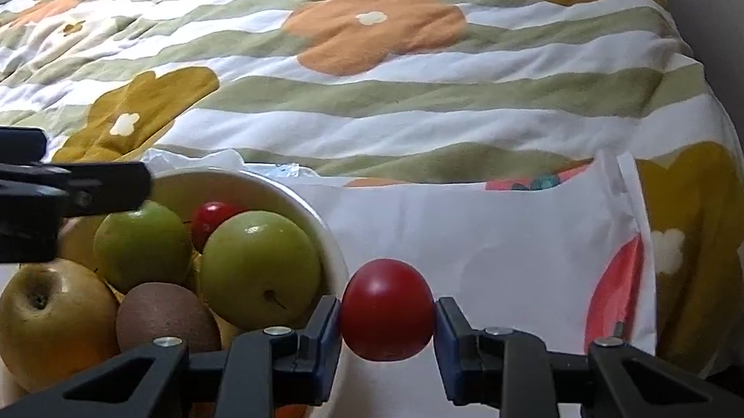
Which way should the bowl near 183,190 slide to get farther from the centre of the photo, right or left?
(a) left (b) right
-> a
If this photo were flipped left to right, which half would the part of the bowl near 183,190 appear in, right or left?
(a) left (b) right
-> b
